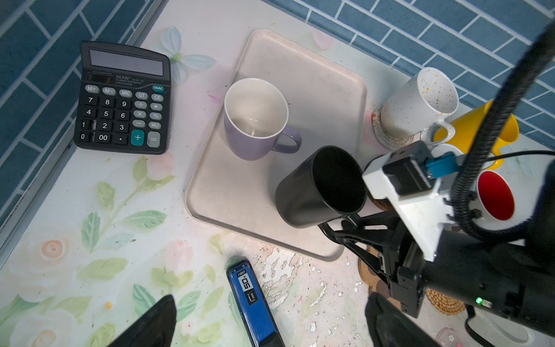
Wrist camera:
How far into the scene is the tray at (x=300, y=75), counting from the camera? Use a full sentence. The camera sees the tray at (x=300, y=75) at a depth of 407 millimetres.
Please tell me if, in the camera image, the end effector must shift up or down to be aimed at the tray at (x=300, y=75). Use a full sentence. Seen from the hand camera, aiming at the tray at (x=300, y=75) calls for a shift up.
right shift needed to reach the tray at (x=300, y=75)? (Y/N) Y.
